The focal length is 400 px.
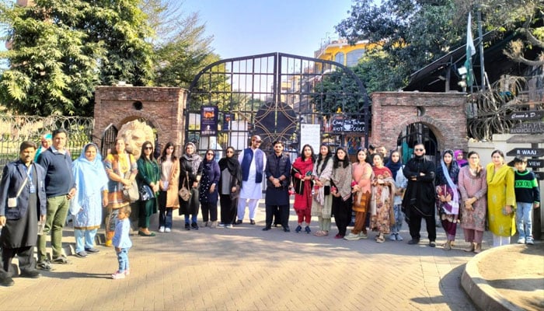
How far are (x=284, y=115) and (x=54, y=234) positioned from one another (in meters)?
9.03

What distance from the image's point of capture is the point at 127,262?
5.10 metres

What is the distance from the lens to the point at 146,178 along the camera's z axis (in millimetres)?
7438

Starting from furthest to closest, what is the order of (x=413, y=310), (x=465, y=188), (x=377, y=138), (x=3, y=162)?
(x=377, y=138) > (x=3, y=162) > (x=465, y=188) > (x=413, y=310)

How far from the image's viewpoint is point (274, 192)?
8.31 meters

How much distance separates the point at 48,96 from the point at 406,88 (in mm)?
16483

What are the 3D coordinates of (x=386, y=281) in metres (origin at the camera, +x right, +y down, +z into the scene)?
(1.48, 1.63, 5.18)

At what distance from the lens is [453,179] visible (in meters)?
7.65

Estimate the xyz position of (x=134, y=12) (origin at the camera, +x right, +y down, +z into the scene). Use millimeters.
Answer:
(-6415, -6669, 18703)

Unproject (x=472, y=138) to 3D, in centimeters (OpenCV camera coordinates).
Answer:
(665, -58, 1330)

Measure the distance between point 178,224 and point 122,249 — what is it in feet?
13.2

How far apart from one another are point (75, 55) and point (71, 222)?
11.0 meters

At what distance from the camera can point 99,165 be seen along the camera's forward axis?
626 cm

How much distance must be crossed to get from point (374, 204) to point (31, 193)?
565 cm

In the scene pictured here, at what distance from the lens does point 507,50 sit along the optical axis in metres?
16.2

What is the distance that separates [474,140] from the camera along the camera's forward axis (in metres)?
12.3

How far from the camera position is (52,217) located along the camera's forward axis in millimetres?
5484

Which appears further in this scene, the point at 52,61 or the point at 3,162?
the point at 52,61

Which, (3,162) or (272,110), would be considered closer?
(3,162)

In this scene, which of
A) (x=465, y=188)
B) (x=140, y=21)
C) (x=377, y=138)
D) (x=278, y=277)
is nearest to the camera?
(x=278, y=277)

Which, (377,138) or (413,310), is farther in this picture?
(377,138)

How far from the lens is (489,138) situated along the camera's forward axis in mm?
11234

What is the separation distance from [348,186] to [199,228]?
3224 mm
